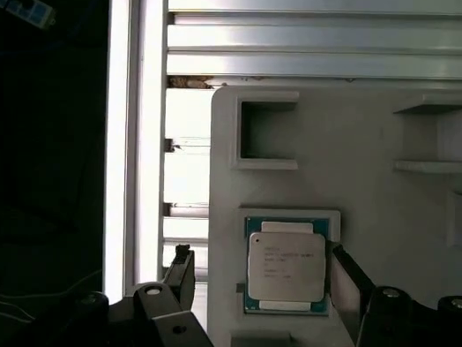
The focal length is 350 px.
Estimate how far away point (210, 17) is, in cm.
22.0
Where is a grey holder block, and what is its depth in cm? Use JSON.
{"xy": [448, 126], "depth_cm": 19.5}
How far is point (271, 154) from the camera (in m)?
0.210
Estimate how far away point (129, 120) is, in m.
0.219
